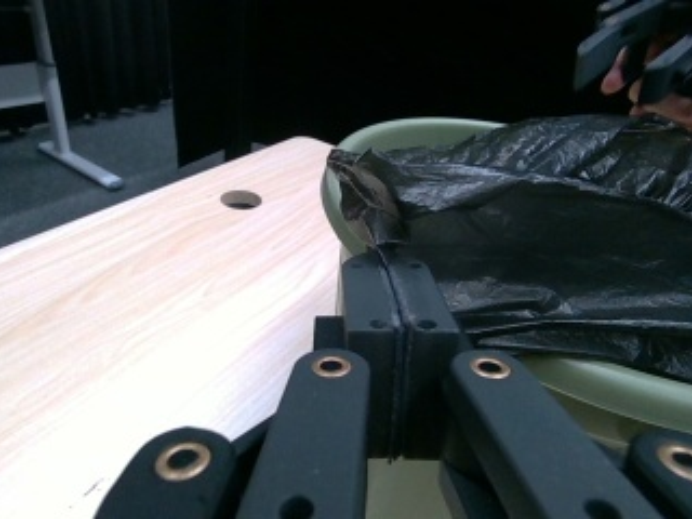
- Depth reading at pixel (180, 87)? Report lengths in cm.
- Depth: 149 centimeters.
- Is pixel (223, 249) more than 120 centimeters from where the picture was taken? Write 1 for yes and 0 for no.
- 0
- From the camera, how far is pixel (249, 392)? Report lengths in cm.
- Pixel (249, 392) sits about 34 centimeters away.
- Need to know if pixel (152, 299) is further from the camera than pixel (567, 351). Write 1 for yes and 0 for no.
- 1
